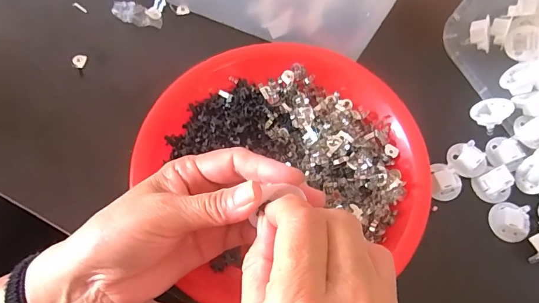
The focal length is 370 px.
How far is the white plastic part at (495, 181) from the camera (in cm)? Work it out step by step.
Edge pixels: (476, 195), (513, 176)
Physical span ~ 3.5 cm
Span in the image = sqrt((513 - 476)**2 + (195 - 176)**2) = 42 px
Distance = focal length * physical span / span in the image = 370 * 3.5 / 42 = 30.8 cm
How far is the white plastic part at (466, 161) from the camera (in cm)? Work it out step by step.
Edge pixels: (446, 159), (486, 159)
Physical span ~ 3.5 cm
Span in the image = 486 - 446 = 40 px
Distance = focal length * physical span / span in the image = 370 * 3.5 / 40 = 32.4 cm
